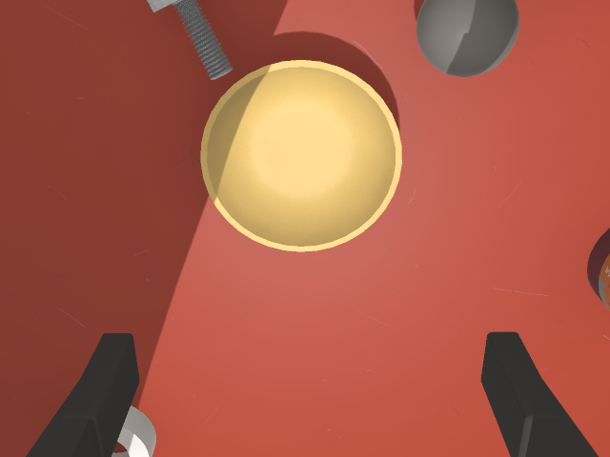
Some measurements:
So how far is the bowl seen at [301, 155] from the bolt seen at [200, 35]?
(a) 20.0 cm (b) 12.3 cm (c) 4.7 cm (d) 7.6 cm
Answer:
(d)
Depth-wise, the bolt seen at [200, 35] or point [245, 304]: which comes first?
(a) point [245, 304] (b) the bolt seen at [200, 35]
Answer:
(b)
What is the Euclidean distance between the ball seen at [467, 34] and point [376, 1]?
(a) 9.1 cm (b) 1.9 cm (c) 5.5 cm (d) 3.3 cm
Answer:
(c)
